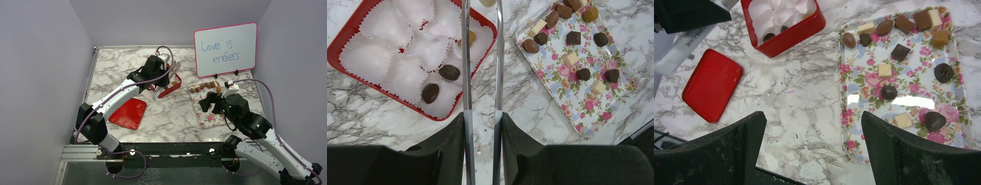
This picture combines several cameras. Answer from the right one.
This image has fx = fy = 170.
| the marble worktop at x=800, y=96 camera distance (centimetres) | 39.7 |
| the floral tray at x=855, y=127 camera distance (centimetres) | 33.9 |
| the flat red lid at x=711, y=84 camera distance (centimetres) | 50.0 |
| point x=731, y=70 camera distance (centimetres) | 48.0 |
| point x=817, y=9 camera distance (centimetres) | 36.2 |
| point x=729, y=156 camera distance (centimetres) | 8.9 |
